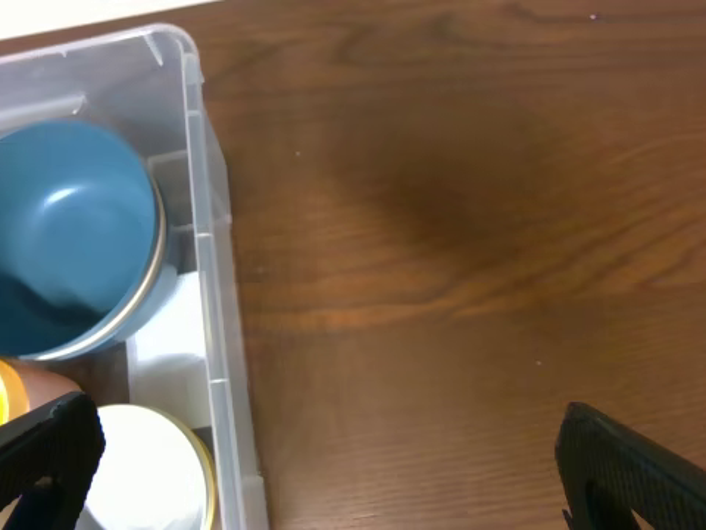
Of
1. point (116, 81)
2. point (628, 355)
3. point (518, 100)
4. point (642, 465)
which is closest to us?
point (642, 465)

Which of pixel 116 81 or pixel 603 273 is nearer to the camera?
pixel 116 81

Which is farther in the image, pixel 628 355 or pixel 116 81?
pixel 628 355

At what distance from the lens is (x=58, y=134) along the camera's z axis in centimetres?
32.1

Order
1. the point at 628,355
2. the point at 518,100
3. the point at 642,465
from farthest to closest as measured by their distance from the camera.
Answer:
1. the point at 518,100
2. the point at 628,355
3. the point at 642,465

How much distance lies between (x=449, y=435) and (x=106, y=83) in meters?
0.35

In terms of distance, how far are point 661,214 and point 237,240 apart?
0.35m

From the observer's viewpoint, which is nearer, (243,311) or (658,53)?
(243,311)

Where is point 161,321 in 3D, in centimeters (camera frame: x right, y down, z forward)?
(-15.6, 4.6, 37.9)

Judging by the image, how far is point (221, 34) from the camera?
1.523 ft

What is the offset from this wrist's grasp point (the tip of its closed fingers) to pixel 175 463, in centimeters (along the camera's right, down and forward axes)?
(-11.0, 9.6, 21.2)

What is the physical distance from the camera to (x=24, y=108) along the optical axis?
1.053 ft

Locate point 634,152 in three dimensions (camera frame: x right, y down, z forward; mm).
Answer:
(235, -94, 412)

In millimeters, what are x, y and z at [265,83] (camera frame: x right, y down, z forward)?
(-83, -172, 446)

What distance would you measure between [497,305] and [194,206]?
0.792ft

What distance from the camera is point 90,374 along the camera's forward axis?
370 mm

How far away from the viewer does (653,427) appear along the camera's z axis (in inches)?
13.83

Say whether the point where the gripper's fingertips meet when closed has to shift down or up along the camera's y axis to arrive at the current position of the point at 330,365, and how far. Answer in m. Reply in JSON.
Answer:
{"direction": "down", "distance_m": 0.044}

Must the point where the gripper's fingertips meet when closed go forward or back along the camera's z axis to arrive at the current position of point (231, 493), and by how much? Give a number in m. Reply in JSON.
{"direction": "forward", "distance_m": 0.132}

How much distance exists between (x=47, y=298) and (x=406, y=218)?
0.29 meters

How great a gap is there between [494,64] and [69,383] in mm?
447

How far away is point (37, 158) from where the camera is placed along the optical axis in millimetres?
332

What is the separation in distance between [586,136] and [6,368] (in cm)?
46.5

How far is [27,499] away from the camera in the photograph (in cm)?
7.8

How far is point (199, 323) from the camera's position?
37.8cm

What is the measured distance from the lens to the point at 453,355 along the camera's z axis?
0.37 m

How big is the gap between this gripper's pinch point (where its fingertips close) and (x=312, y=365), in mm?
281
